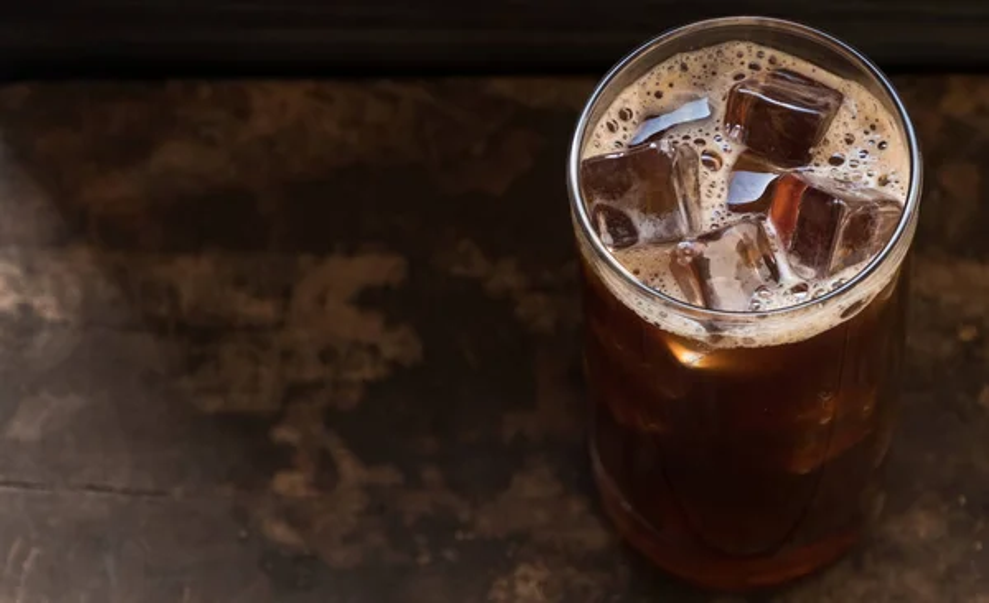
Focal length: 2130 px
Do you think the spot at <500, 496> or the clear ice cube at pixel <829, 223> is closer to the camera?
the clear ice cube at pixel <829, 223>

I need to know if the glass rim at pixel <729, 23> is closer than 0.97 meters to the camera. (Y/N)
Y

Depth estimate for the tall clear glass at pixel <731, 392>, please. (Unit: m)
0.490 meters

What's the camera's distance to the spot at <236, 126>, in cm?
66.6 centimeters

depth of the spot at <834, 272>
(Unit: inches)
18.8 inches

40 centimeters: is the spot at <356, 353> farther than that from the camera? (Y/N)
Y

